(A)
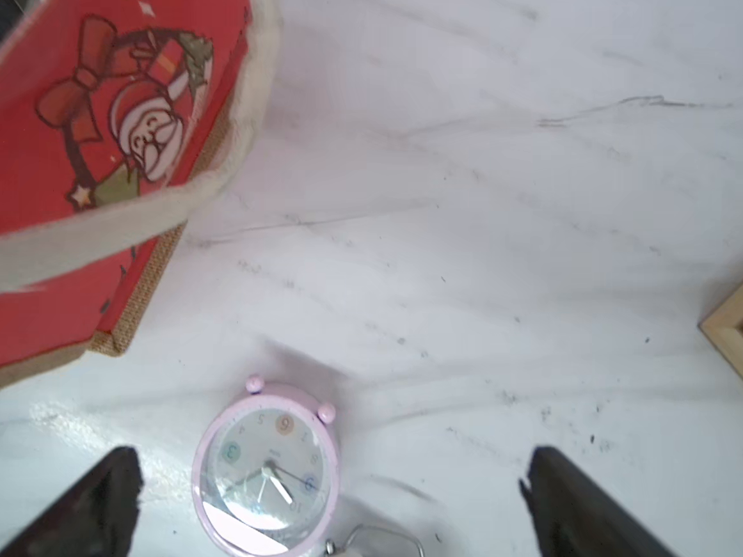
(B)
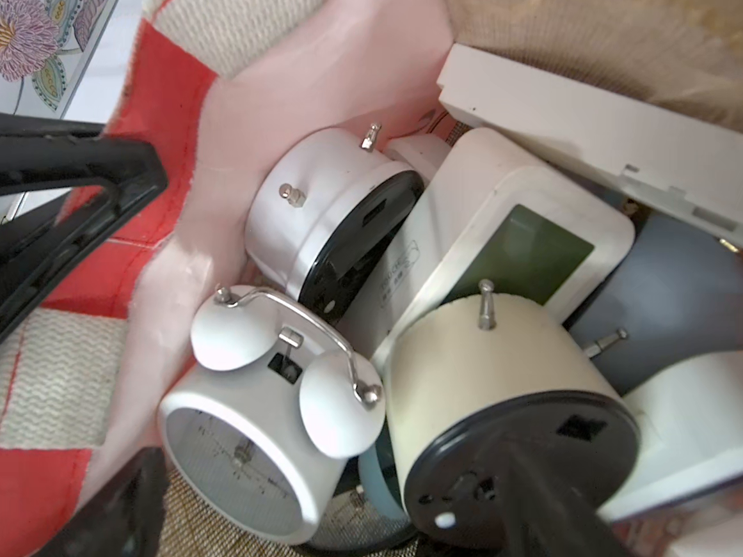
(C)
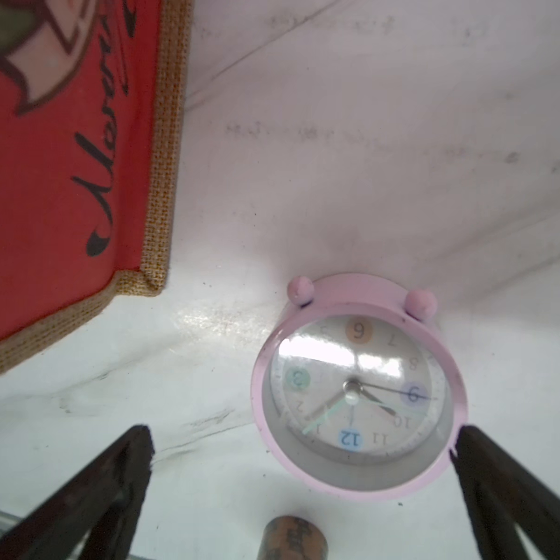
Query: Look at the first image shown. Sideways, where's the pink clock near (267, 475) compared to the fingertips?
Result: Left 4 cm
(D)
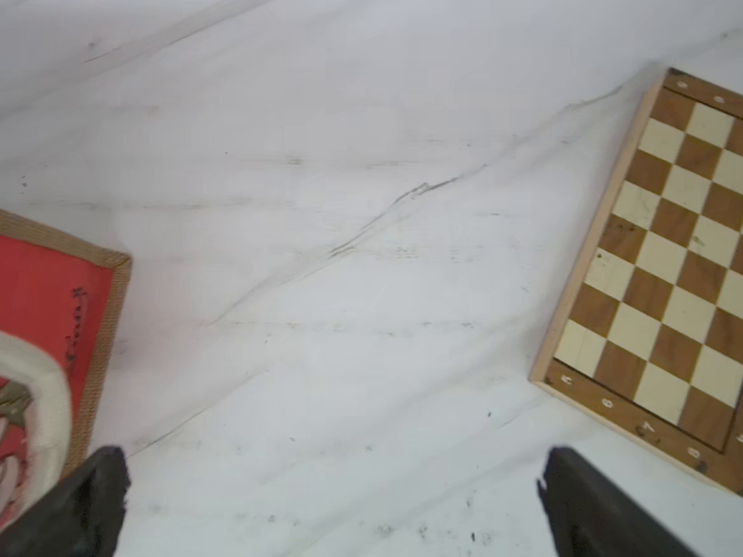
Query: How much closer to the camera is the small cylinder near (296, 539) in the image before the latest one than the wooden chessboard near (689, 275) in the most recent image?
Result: 11 cm
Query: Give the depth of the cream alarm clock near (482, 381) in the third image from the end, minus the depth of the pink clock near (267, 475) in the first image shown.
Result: -12 cm
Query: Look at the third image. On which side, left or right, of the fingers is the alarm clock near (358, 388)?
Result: Right
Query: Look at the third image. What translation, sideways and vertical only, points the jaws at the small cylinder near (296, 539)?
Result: Left 0 cm, down 12 cm
